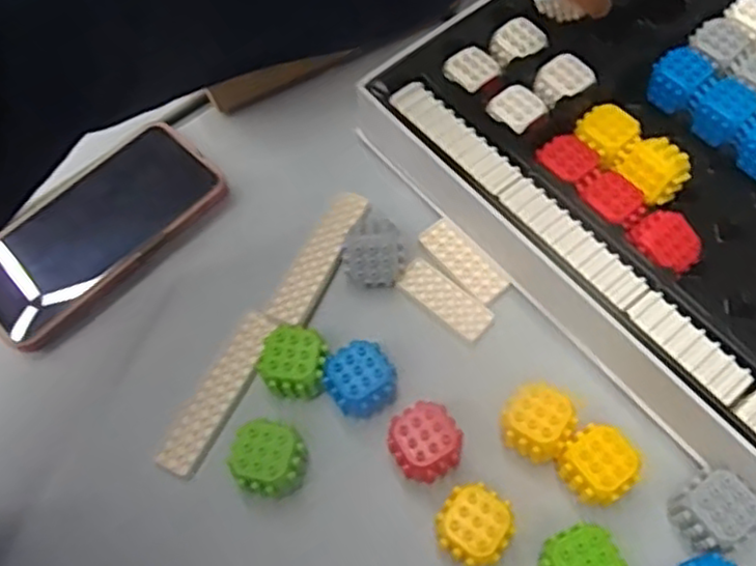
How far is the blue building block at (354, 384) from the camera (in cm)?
40.9
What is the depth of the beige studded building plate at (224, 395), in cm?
42.0
